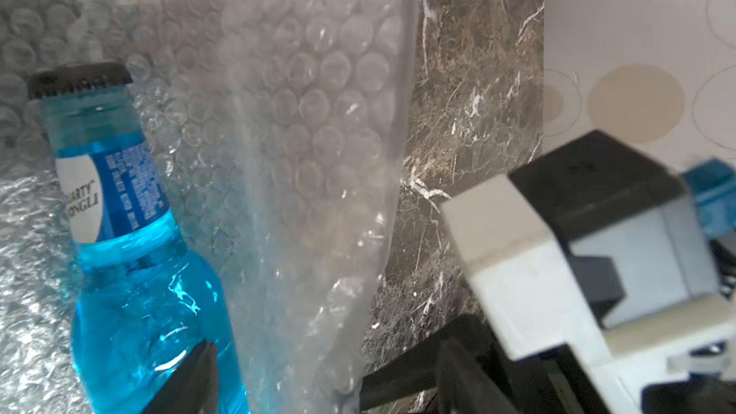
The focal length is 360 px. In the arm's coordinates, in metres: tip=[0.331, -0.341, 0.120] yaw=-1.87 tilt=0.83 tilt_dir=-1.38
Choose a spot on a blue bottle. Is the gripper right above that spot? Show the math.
Blue bottle: pixel (152, 304)
Going straight down, the gripper lands at: (220, 288)
Error right in the picture ≈ -0.024 m
Error up in the picture ≈ 0.003 m
Picture right, in the arm's axes = (cos(yaw), sin(yaw)) = (cos(-1.87), sin(-1.87)) = (-0.295, -0.956)
Picture up, in the arm's axes = (-sin(yaw), cos(yaw)) = (0.956, -0.295)
Move = error right × picture right + error up × picture up = -0.024 × (-0.295, -0.956) + 0.003 × (0.956, -0.295) = (0.010, 0.022) m
New position = tip + move = (0.331, -0.341) + (0.010, 0.022) = (0.341, -0.319) m
Length of the move = √(0.010² + 0.022²) = 0.024 m
Lined up (within 0.02 m)? 0.024 ≥ 0.02, so no
